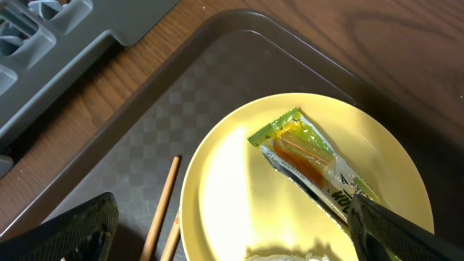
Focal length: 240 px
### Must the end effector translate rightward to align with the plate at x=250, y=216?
yes

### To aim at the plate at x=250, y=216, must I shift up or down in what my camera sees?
down

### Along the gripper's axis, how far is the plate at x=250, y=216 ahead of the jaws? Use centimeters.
about 7.3 cm

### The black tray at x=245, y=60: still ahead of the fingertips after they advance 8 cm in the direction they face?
yes

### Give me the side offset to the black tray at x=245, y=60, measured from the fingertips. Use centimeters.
right by 1.4 cm

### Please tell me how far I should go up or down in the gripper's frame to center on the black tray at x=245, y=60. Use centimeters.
up by 3.7 cm

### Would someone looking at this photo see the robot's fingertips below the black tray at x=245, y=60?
yes

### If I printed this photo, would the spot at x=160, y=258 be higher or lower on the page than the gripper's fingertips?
lower

